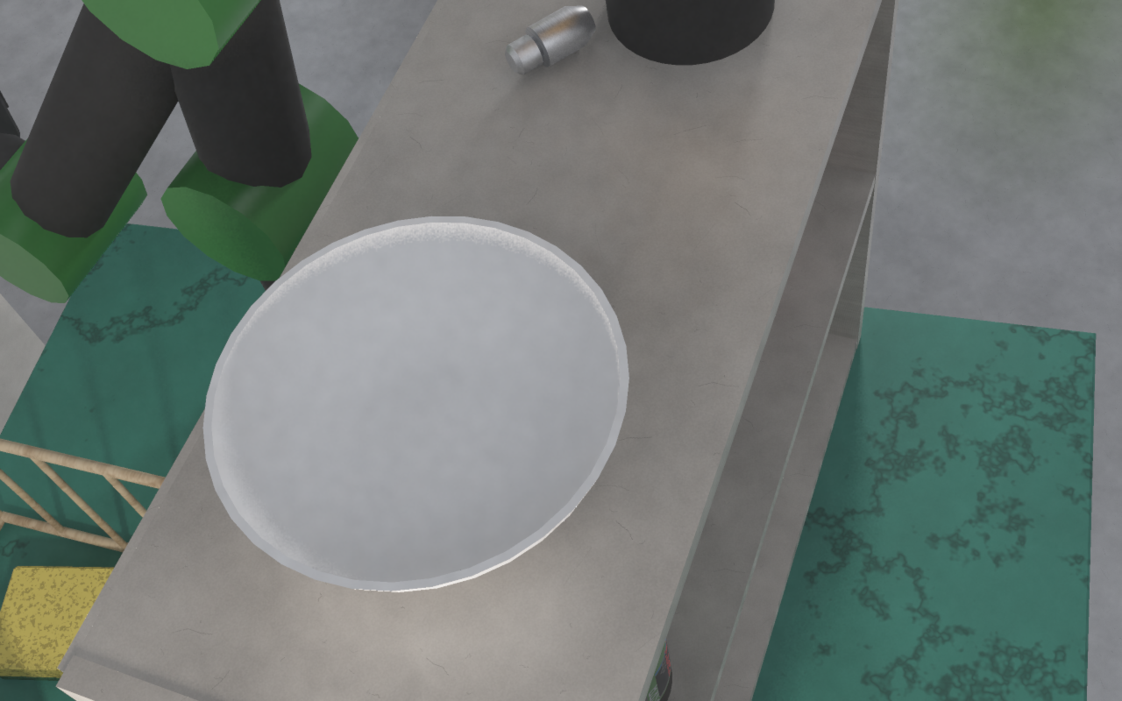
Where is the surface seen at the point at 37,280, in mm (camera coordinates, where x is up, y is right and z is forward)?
(48, -361, 894)

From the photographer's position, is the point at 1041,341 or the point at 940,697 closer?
the point at 940,697

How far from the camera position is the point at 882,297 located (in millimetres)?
1840

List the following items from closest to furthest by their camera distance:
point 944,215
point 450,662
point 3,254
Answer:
point 450,662, point 3,254, point 944,215

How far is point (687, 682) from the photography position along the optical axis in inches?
23.71

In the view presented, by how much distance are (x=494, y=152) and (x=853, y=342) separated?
1.361 ft

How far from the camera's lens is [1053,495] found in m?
0.827

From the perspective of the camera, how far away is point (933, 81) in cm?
204.1

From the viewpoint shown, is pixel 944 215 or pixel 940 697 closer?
pixel 940 697

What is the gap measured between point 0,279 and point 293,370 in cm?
178.7

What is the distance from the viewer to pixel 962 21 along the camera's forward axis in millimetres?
2102

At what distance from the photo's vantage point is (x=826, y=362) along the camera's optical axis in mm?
888

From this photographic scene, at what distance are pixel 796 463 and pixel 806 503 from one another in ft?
0.095

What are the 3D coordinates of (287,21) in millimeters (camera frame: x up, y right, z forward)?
(588, -490, 2317)

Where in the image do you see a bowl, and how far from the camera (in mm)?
(416, 404), 489 mm

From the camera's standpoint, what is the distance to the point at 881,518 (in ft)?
2.736

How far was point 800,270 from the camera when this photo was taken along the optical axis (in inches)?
28.24
